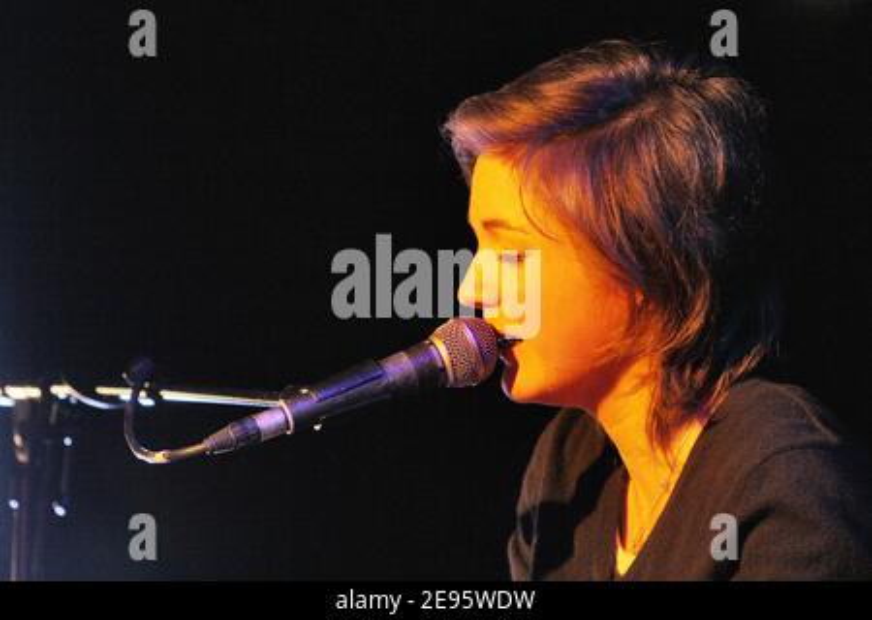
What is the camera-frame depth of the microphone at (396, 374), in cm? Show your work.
Edge pixels: (208, 437), (499, 357)
Physical span across the view ≈ 17.3 cm
Span in pixels = √((499 - 208)² + (437 - 357)²) = 302 px
Focal length ≈ 3030 px
Distance = focal length × physical span / span in pixels = 3030 × 17.3 / 302 = 173.6 cm
